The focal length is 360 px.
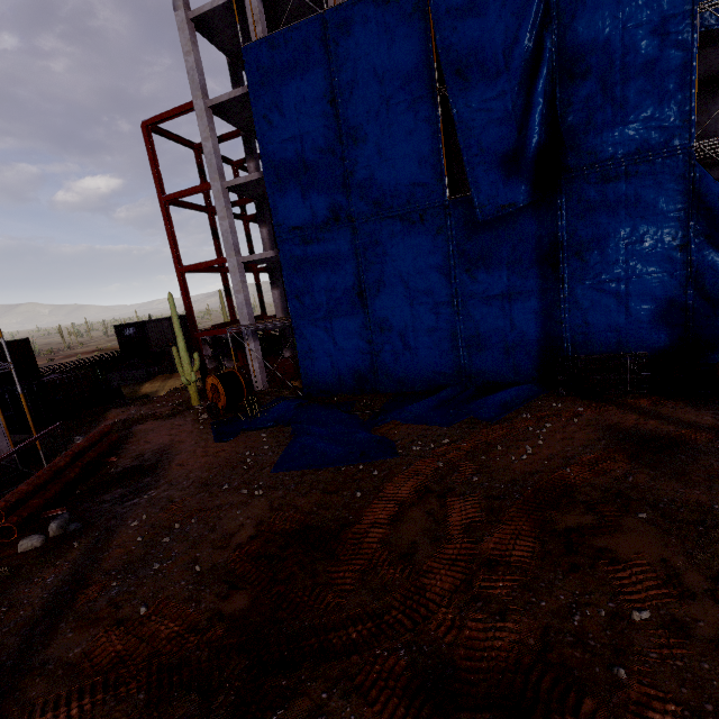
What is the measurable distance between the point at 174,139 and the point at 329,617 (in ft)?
86.4

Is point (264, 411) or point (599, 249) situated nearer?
point (599, 249)

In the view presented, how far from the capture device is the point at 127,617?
6477 mm

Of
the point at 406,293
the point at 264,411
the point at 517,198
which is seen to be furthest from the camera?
the point at 264,411

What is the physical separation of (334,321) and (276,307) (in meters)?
8.67

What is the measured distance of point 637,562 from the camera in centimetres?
595

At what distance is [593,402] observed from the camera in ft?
41.2

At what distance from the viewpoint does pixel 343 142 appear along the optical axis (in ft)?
50.1

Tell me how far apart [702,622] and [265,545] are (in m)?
7.38

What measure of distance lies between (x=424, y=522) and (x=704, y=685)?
4502 mm

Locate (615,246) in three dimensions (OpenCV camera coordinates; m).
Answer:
(9.38, -4.14, 13.20)

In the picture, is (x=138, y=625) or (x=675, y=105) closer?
(x=138, y=625)

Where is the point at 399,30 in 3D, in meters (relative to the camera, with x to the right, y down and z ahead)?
(1.52, -12.53, 13.71)

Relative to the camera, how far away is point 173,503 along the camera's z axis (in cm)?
1004

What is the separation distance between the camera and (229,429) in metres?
15.5

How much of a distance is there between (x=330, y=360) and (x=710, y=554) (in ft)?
46.7

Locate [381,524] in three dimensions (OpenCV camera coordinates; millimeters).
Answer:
(480, 3609, 7883)

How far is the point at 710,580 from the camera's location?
17.8 ft

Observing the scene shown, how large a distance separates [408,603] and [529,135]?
14785 millimetres

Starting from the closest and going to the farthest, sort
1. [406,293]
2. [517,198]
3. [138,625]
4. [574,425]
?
1. [138,625]
2. [574,425]
3. [517,198]
4. [406,293]

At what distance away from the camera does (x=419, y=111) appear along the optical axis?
14.1 m

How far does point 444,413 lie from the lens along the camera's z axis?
44.1ft

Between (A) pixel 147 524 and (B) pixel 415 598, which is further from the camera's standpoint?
(A) pixel 147 524
